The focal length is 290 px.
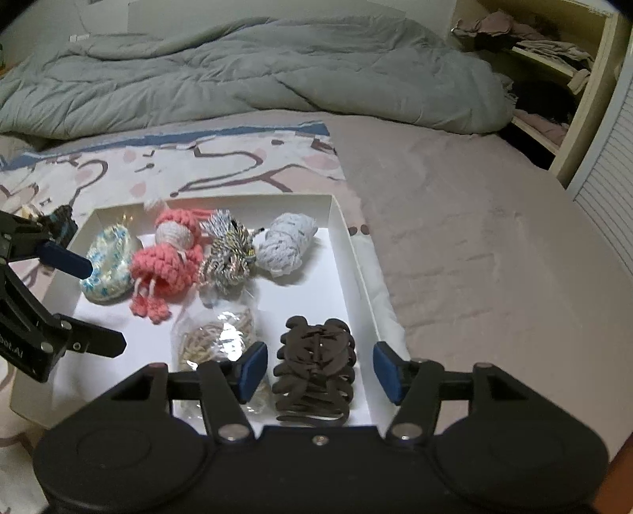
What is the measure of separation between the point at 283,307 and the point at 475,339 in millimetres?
219

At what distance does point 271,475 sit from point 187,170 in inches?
19.39

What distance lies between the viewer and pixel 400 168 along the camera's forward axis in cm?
54.0

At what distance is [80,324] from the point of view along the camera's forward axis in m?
0.121

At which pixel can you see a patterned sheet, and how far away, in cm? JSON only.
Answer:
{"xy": [222, 158], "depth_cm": 45.9}

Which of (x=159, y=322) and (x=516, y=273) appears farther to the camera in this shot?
(x=516, y=273)

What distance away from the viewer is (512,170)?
62.9cm

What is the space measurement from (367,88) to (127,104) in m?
0.644

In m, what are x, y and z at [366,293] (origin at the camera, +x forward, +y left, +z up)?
(0.242, -0.035, -0.016)

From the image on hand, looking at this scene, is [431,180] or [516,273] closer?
[516,273]

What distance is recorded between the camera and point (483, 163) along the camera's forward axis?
626mm

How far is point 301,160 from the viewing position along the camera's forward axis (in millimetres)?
467

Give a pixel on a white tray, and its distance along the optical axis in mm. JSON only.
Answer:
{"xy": [343, 233], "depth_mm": 303}

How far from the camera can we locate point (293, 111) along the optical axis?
0.681m

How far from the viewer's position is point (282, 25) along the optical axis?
0.737 meters

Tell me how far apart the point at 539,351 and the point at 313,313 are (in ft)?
0.963

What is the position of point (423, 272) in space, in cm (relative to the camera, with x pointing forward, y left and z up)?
(36.6, -13.0, 0.3)

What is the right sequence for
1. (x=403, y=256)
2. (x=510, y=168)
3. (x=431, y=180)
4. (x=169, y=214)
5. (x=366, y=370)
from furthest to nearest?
(x=510, y=168)
(x=431, y=180)
(x=403, y=256)
(x=169, y=214)
(x=366, y=370)

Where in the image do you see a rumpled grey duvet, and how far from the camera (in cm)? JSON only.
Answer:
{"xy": [257, 75], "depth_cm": 61.9}

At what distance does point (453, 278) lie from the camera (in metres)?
0.364
